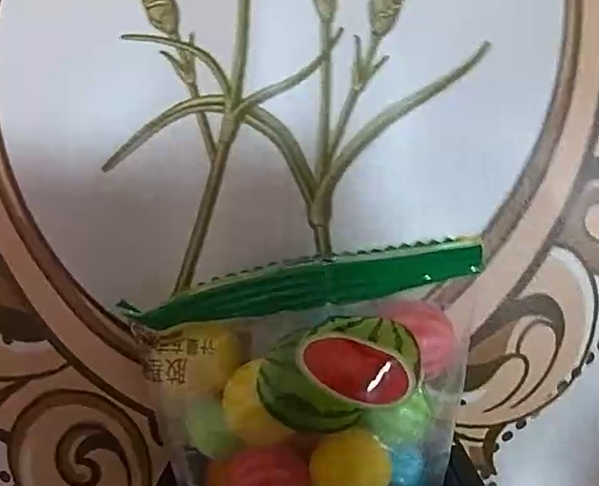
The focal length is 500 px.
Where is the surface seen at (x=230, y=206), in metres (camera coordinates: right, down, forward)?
(-0.014, -0.007, 0.097)

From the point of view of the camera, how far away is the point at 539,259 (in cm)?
10.4

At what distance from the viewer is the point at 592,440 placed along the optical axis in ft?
0.342

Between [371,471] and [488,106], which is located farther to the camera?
[488,106]

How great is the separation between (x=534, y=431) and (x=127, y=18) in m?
0.133

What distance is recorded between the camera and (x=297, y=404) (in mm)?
80

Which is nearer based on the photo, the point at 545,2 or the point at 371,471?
the point at 371,471

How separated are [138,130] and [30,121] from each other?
2.5 centimetres

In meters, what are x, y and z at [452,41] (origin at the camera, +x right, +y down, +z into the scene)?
(0.034, -0.047, 0.103)

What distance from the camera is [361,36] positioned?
101mm

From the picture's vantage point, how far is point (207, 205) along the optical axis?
9.7cm

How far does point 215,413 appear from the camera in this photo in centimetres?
8.2

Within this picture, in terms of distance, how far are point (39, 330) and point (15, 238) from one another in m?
0.020

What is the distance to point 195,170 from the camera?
0.097 metres

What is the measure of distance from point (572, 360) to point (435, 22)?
0.086 metres

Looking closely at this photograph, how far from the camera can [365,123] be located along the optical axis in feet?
0.330

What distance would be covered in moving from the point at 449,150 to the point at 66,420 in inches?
3.96

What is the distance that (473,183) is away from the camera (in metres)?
0.102

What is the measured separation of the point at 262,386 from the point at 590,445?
8.9 centimetres

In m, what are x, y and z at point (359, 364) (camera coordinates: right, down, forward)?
(0.010, 0.020, 0.080)
